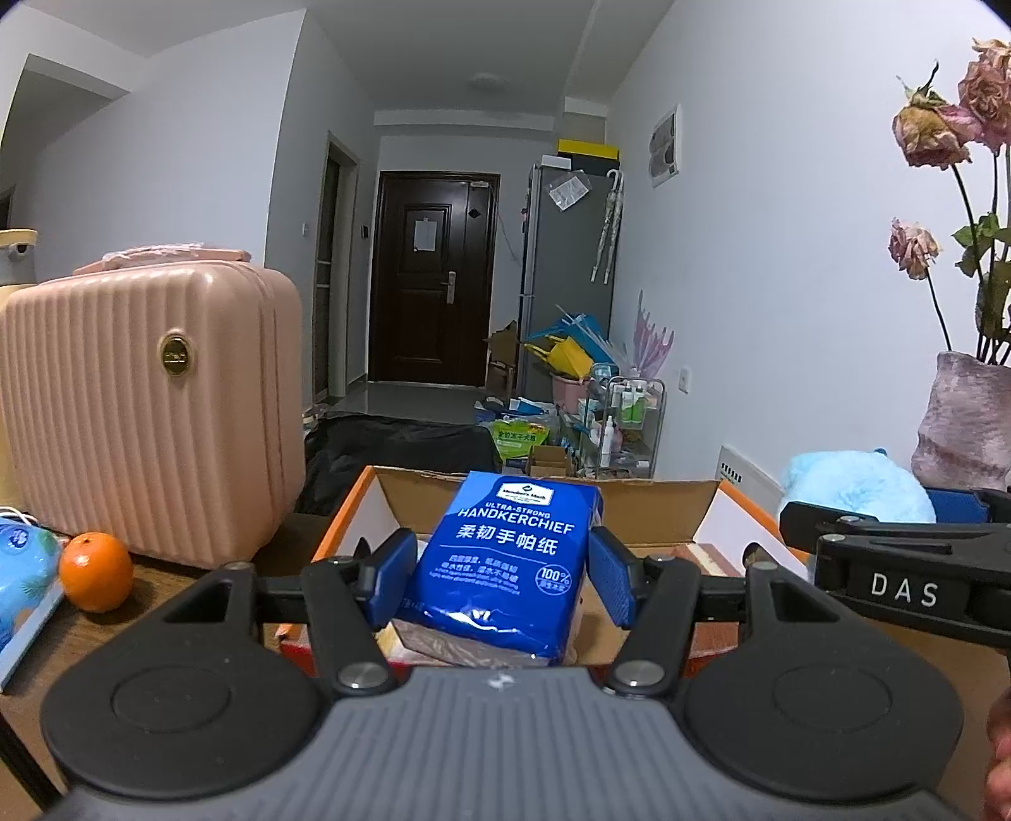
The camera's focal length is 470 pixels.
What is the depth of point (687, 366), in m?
1.67
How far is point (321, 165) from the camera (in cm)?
275.1
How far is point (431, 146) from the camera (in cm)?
402.0
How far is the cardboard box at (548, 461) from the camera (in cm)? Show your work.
True span ≈ 19.4 cm
Edges: (527, 461), (570, 461)
Span in pixels = 570 - 527 = 43 px
Depth = focal length × true span / span in pixels = 470 × 19.4 / 43 = 212.0 cm
